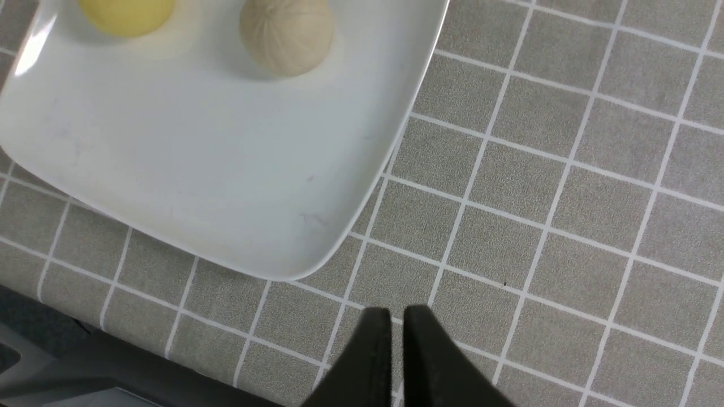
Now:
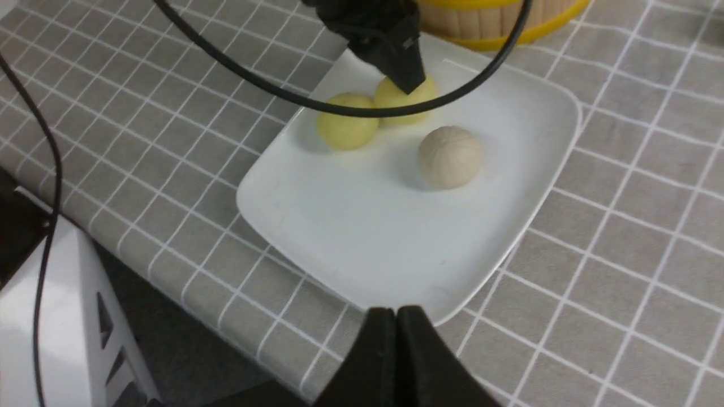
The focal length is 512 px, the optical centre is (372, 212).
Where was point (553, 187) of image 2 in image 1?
[435, 51]
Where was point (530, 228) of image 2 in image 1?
[414, 113]
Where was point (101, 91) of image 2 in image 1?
out of view
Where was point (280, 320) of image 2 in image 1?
[117, 285]
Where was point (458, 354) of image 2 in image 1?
[347, 289]
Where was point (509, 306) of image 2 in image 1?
[401, 219]
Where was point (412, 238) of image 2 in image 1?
[263, 152]
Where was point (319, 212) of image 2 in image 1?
[126, 134]
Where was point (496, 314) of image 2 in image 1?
[387, 233]
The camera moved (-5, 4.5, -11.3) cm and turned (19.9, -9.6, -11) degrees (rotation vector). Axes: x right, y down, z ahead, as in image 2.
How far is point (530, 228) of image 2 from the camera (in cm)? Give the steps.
In image 1: (414, 113)
Lens distortion: small
Without the rotation = (414, 113) rotated by (-19.9, 9.6, 11) degrees = (504, 310)
Parallax in y = 310 - 228 = 82 px
Pixels from centre = 310 - 212 = 98 px
Depth = (focal length * move down - pixels from centre * move ahead) / parallax = (512 * 4.5 - 98 * (-11.3)) / 82 = (2304 - (-1107.4)) / 82 = 3411.4 / 82 = 41.6 cm
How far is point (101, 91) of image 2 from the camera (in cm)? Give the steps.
In image 1: out of view, so can't triangulate
Depth ≈ 63.9 cm
